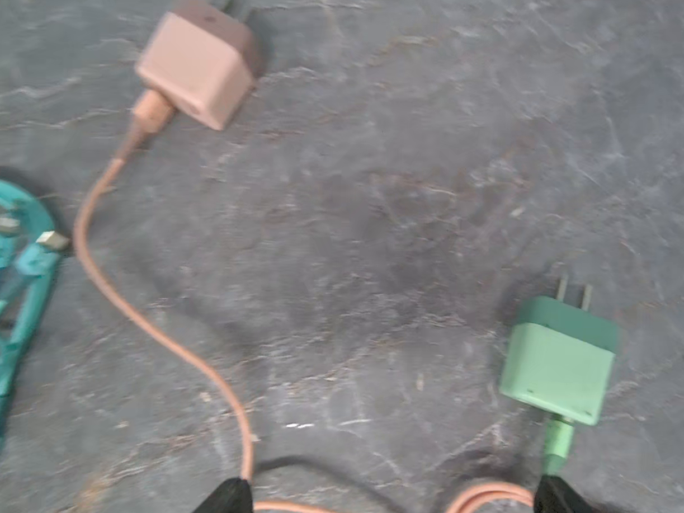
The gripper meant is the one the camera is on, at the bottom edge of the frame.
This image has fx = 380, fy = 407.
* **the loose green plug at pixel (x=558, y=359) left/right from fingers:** 7.6 centimetres to the right
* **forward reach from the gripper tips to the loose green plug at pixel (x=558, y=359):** 7.6 centimetres
